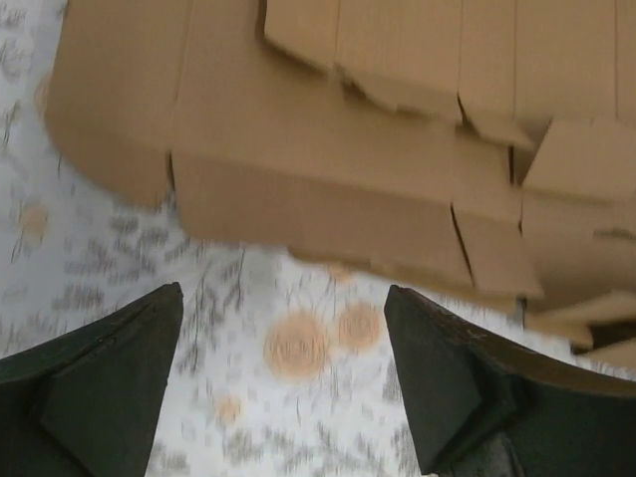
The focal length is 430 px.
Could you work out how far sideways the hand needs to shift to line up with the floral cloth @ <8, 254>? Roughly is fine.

5 in left

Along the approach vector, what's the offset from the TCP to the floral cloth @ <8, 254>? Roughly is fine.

2 in

